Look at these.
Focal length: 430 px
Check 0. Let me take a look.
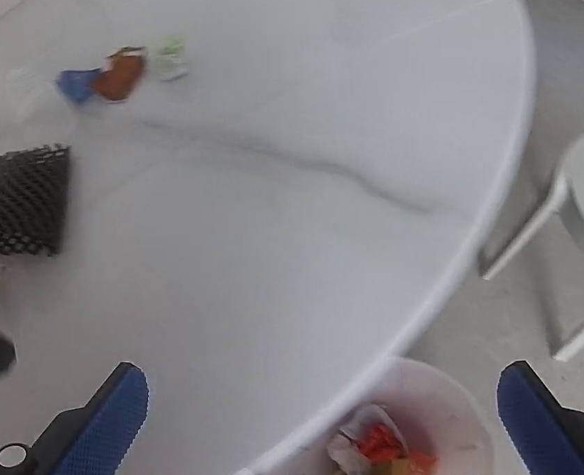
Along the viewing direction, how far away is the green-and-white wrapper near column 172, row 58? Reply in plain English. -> 0.391 metres from the camera.
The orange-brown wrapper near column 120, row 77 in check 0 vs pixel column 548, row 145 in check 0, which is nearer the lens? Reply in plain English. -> It looks like the orange-brown wrapper near column 120, row 77 in check 0 is nearer.
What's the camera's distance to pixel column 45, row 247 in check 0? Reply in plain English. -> Maybe 0.305 metres.
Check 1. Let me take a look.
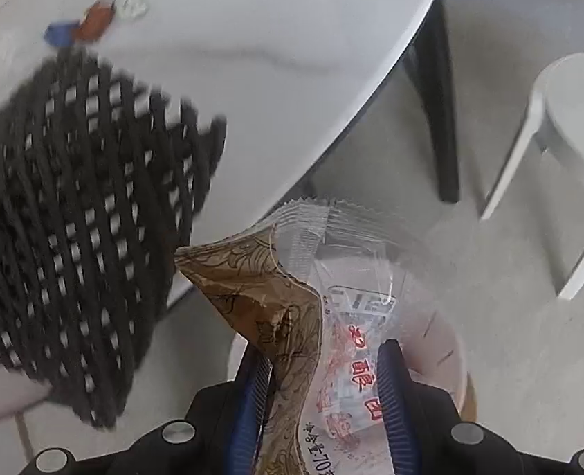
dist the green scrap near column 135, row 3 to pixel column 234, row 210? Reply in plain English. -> Around 0.342 metres, point to point.
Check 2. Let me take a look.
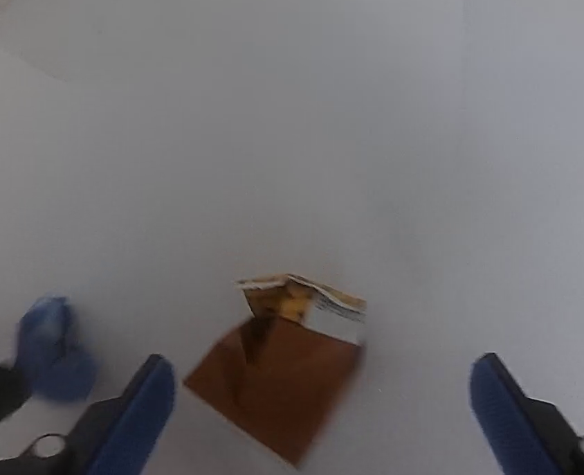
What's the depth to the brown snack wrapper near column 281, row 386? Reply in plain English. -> The depth is 0.134 metres.
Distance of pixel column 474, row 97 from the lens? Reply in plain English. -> The depth is 0.166 metres.
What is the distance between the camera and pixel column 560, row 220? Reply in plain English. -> It's 0.138 metres away.
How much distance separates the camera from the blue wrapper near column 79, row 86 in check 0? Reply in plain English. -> Somewhere near 0.383 metres.
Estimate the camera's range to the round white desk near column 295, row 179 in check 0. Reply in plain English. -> Maybe 0.295 metres.
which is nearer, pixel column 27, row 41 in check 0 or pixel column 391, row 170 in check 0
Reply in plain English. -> I'd say pixel column 391, row 170 in check 0.
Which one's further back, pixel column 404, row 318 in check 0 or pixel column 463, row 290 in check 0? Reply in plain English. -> Pixel column 463, row 290 in check 0, it's more distant.
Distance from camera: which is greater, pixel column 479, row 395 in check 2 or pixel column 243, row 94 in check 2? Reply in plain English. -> The farther one is pixel column 243, row 94 in check 2.
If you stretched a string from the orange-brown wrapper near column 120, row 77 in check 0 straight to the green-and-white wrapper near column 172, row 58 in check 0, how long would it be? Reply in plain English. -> Somewhere around 0.055 metres.
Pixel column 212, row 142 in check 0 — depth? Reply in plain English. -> Roughly 0.327 metres.
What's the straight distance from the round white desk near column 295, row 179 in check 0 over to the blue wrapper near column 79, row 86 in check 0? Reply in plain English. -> Somewhere around 0.267 metres.
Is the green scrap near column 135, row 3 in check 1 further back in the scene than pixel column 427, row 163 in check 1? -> No
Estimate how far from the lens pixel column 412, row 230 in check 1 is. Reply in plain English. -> 1.006 metres.
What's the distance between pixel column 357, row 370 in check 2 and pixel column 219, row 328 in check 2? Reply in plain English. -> Straight line: 0.057 metres.
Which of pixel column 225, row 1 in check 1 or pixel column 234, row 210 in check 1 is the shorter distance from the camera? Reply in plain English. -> The nearer one is pixel column 234, row 210 in check 1.
